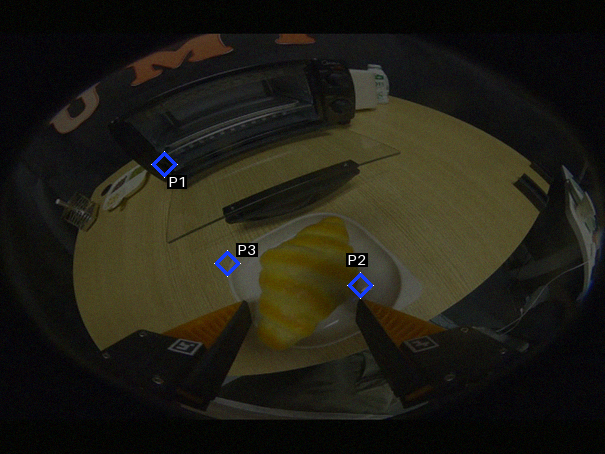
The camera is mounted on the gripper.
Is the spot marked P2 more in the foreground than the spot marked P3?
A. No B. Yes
B
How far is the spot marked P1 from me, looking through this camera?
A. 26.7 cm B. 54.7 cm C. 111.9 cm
A
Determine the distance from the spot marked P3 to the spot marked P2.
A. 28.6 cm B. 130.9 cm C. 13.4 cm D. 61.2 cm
C
